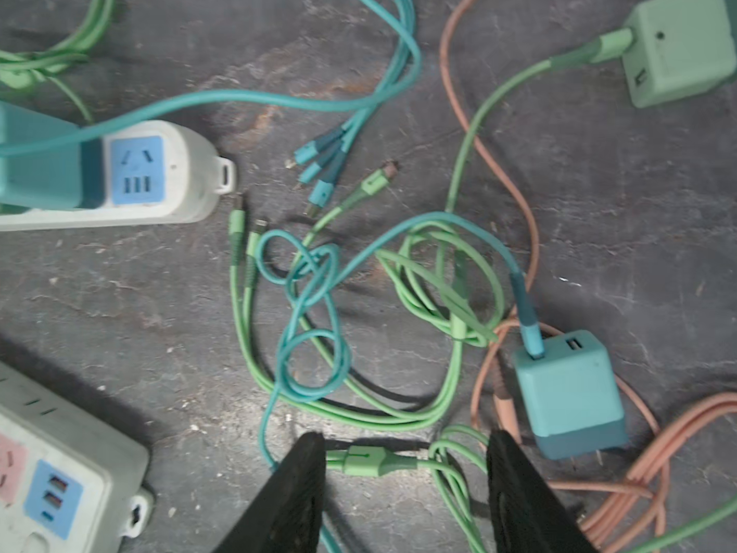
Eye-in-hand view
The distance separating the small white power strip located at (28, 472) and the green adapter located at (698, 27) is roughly sixteen inches.
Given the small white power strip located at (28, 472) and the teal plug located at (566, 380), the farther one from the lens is the small white power strip.
